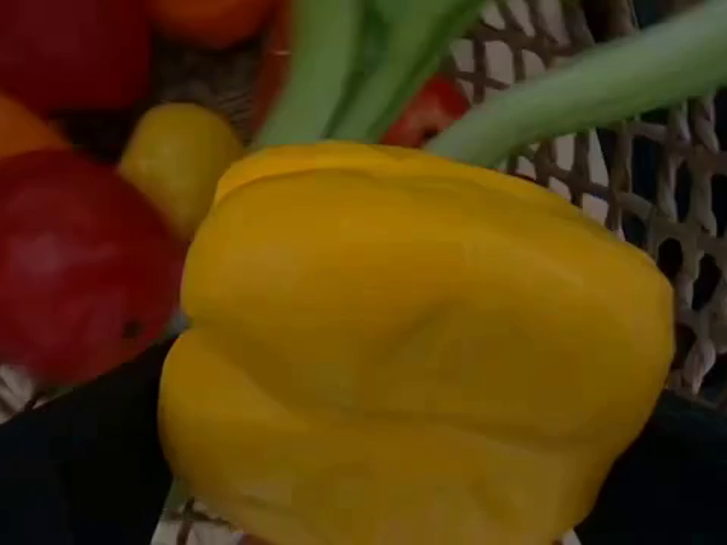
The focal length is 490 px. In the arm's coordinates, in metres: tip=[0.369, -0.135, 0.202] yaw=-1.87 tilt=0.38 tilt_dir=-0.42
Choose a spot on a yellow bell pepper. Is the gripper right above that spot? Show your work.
Yellow bell pepper: pixel (422, 333)
Going straight down, the gripper lands at: (364, 362)
Offset right in the picture ≈ 0.002 m
Offset up in the picture ≈ 0.010 m
Picture right, in the arm's axes = (cos(yaw), sin(yaw)) = (cos(-1.87), sin(-1.87)) = (-0.295, -0.956)
Picture up, in the arm's axes = (-sin(yaw), cos(yaw)) = (0.956, -0.295)
Move = offset right * picture right + offset up * picture up = 0.002 * (-0.295, -0.956) + 0.010 * (0.956, -0.295) = (0.009, -0.005) m
Target = tip + move = (0.369, -0.135) + (0.009, -0.005) = (0.378, -0.140) m
Length of the move = sqrt(0.009^2 + (-0.005)^2) = 0.010 m
Lined up (within 0.02 m)? 0.010 < 0.02, so yes
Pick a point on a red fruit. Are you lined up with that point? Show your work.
Red fruit: pixel (50, 257)
Going straight down, the gripper lands at: (364, 362)
Offset right in the picture ≈ -0.087 m
Offset up in the picture ≈ 0.025 m
Picture right, in the arm's axes = (cos(yaw), sin(yaw)) = (cos(-1.87), sin(-1.87)) = (-0.295, -0.956)
Picture up, in the arm's axes = (-sin(yaw), cos(yaw)) = (0.956, -0.295)
Move = offset right * picture right + offset up * picture up = -0.087 * (-0.295, -0.956) + 0.025 * (0.956, -0.295) = (0.050, 0.076) m
Target = tip + move = (0.369, -0.135) + (0.050, 0.076) = (0.419, -0.059) m
Length of the move = sqrt(0.050^2 + 0.076^2) = 0.091 m
Lined up (within 0.02 m)? 0.091 >= 0.02, so no
